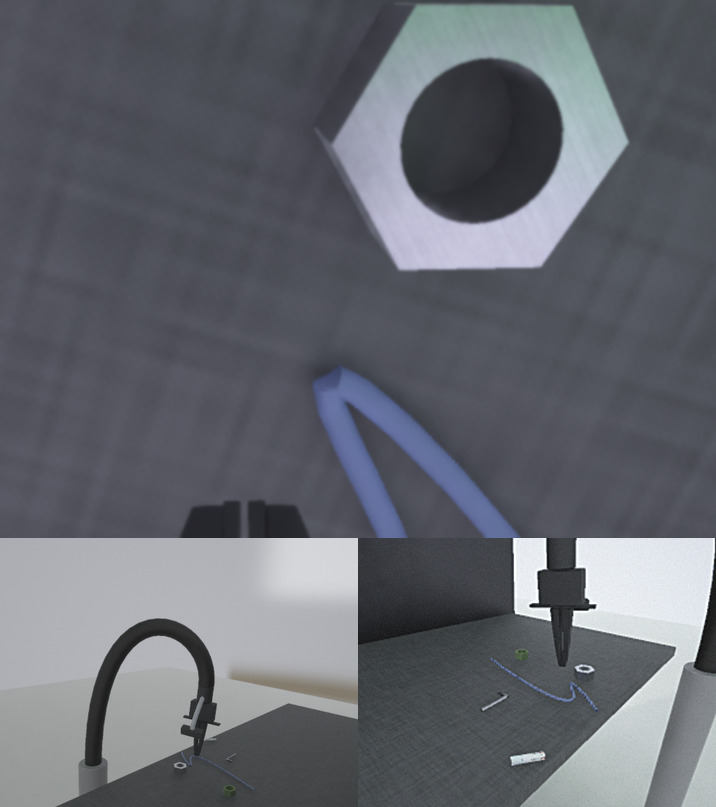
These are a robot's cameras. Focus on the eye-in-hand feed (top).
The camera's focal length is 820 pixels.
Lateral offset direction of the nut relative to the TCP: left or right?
right
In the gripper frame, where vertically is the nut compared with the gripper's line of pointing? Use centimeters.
4.4 centimeters up
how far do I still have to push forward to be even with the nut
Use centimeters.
roughly 3.3 centimeters
